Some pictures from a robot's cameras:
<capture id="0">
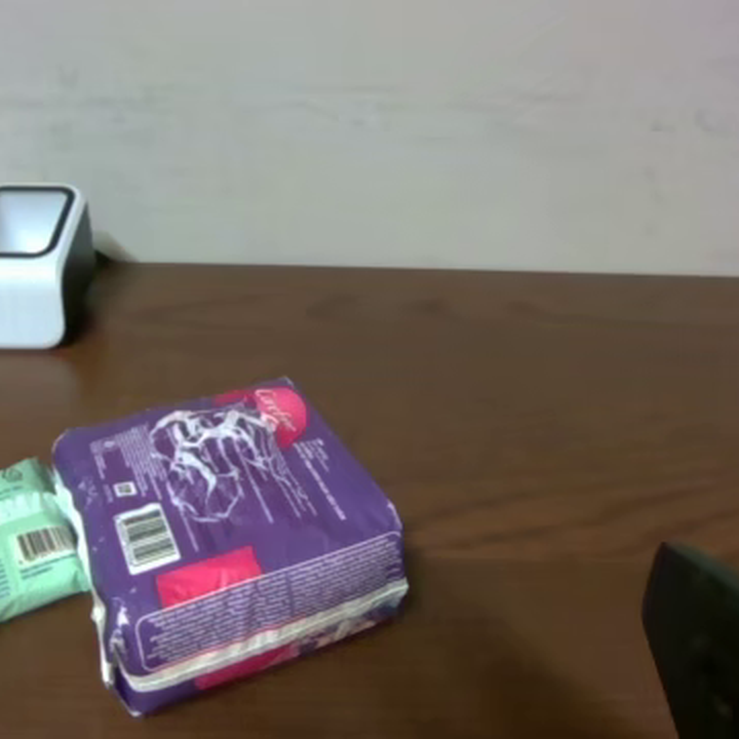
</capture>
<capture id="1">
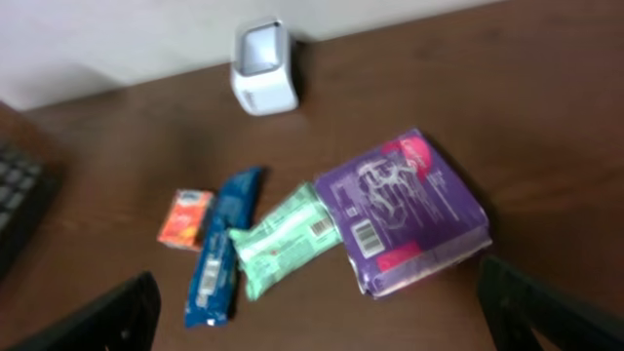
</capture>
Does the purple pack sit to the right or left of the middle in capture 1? right
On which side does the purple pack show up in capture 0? left
